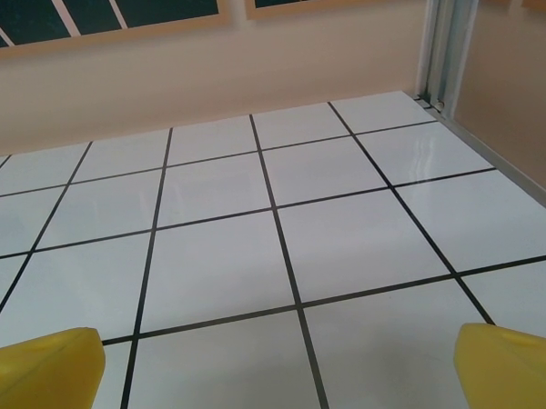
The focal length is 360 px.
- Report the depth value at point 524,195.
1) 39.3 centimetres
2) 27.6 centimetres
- 2) 27.6 centimetres
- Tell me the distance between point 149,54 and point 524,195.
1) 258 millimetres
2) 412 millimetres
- 2) 412 millimetres
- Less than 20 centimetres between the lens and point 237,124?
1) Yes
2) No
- 2) No
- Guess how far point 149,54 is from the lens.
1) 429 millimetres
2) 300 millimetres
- 1) 429 millimetres
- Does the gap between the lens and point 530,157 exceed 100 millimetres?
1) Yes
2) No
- 1) Yes
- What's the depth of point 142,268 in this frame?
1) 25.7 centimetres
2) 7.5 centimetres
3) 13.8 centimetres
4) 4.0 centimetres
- 1) 25.7 centimetres
